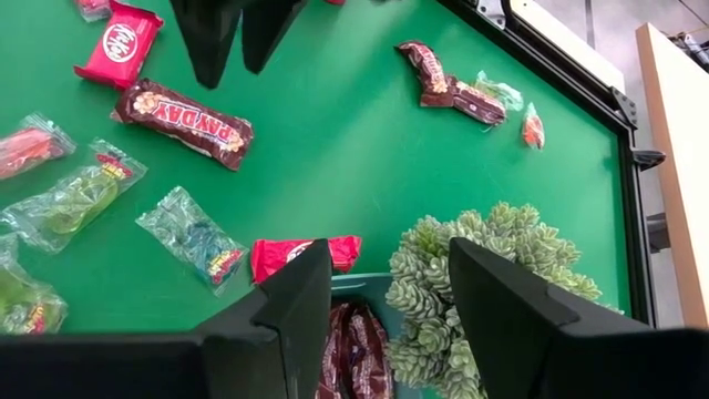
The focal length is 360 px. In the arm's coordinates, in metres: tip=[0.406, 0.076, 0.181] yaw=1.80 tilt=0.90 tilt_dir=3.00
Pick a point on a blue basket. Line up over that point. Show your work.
Blue basket: at (360, 331)
Where the gripper would land: (263, 324)
Gap right in the image ≈ 0.067 m
Gap up in the image ≈ -0.004 m
Image right, in the arm's axes = (cos(yaw), sin(yaw)) = (cos(1.80), sin(1.80)) = (-0.227, 0.974)
Image up, in the arm's axes = (-sin(yaw), cos(yaw)) = (-0.974, -0.227)
Move = gap right × image right + gap up × image up = 0.067 × (-0.227, 0.974) + (-0.004) × (-0.974, -0.227) = (-0.011, 0.066) m
Goal = tip + move = (0.406, 0.076) + (-0.011, 0.066) = (0.395, 0.142) m
Distance to move = √((-0.011)² + 0.066²) = 0.067 m
Lined up already (within 0.02 m)? 0.067 ≥ 0.02, so no
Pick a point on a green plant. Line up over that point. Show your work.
Green plant: at (427, 268)
Where the gripper would land: (263, 324)
Gap right in the image ≈ 0.076 m
Gap up in the image ≈ 0.026 m
Image right, in the arm's axes = (cos(yaw), sin(yaw)) = (cos(1.80), sin(1.80)) = (-0.227, 0.974)
Image up, in the arm's axes = (-sin(yaw), cos(yaw)) = (-0.974, -0.227)
Move = gap right × image right + gap up × image up = 0.076 × (-0.227, 0.974) + 0.026 × (-0.974, -0.227) = (-0.043, 0.068) m
Goal = tip + move = (0.406, 0.076) + (-0.043, 0.068) = (0.363, 0.144) m
Distance to move = √((-0.043)² + 0.068²) = 0.080 m
Lined up already (within 0.02 m)? 0.080 ≥ 0.02, so no
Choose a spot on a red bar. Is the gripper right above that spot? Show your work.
Red bar: at (117, 43)
Where the gripper would land: (263, 324)
Gap right in the image ≈ -0.138 m
Gap up in the image ≈ 0.192 m
Image right, in the arm's axes = (cos(yaw), sin(yaw)) = (cos(1.80), sin(1.80)) = (-0.227, 0.974)
Image up, in the arm's axes = (-sin(yaw), cos(yaw)) = (-0.974, -0.227)
Move = gap right × image right + gap up × image up = -0.138 × (-0.227, 0.974) + 0.192 × (-0.974, -0.227) = (-0.156, -0.178) m
Goal = tip + move = (0.406, 0.076) + (-0.156, -0.178) = (0.250, -0.102) m
Distance to move = √((-0.156)² + (-0.178)²) = 0.237 m
Lined up (within 0.02 m)? 0.237 ≥ 0.02, so no
